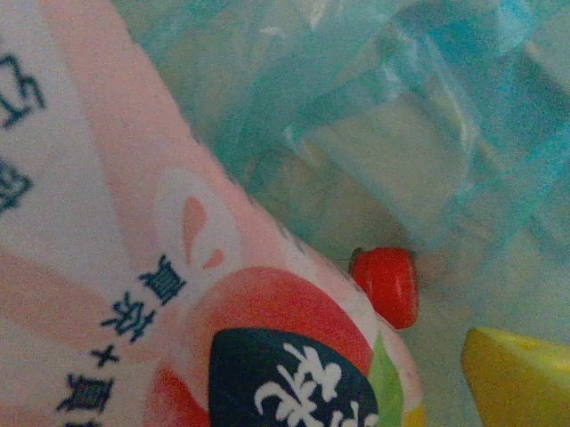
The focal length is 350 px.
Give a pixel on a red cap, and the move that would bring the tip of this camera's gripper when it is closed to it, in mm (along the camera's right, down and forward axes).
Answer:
(387, 284), offset (35, -10, 32)

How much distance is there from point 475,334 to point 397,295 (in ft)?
0.124

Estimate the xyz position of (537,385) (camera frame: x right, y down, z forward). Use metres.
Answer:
(0.049, 0.033, 0.067)

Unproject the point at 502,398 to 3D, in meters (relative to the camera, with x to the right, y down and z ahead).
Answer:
(0.049, 0.041, 0.078)

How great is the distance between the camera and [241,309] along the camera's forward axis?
0.068 m

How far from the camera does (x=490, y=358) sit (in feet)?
0.267

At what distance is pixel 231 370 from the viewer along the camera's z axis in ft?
0.212

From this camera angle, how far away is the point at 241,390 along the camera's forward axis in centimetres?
6.4

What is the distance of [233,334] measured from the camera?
0.217 feet

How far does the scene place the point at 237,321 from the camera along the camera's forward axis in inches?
2.65

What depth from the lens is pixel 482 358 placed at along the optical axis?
0.278 feet

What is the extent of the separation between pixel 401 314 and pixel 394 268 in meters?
0.017

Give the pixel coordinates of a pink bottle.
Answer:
[179, 267]

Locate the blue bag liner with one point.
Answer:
(402, 108)

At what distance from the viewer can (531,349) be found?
0.075 metres
